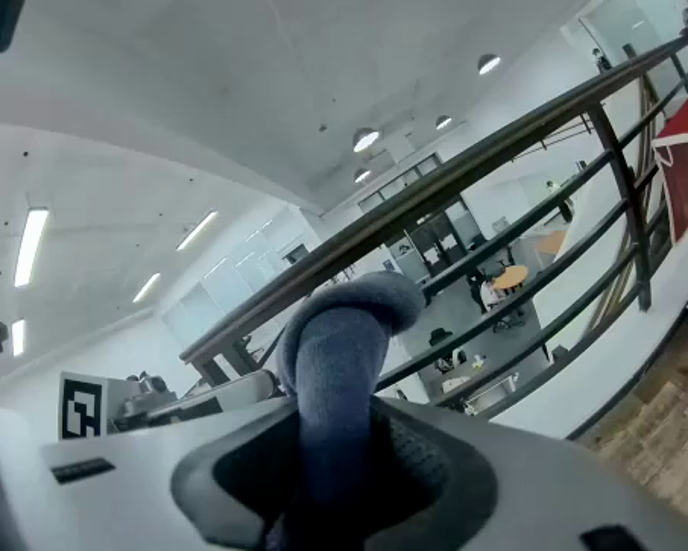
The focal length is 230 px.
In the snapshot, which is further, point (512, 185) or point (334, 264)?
point (512, 185)

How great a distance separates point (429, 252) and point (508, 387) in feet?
21.340

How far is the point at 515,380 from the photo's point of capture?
357.5cm

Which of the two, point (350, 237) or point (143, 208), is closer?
point (350, 237)

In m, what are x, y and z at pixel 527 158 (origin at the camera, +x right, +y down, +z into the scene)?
(6.175, -3.947, 6.192)

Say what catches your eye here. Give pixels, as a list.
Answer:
- cloth (337, 358)

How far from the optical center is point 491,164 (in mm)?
536

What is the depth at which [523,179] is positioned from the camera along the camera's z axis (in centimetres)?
712.9

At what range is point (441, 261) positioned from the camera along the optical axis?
9.047 meters

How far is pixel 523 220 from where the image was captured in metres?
0.579

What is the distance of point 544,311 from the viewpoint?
2.271 metres

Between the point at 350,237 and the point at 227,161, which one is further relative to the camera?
the point at 227,161

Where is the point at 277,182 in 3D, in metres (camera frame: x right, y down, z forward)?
(-0.987, -1.397, 3.243)

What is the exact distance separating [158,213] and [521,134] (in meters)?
5.787

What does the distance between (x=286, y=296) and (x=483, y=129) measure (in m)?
9.343

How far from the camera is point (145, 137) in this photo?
3.417 feet

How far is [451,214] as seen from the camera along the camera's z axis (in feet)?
28.904

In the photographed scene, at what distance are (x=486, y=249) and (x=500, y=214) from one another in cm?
973.1
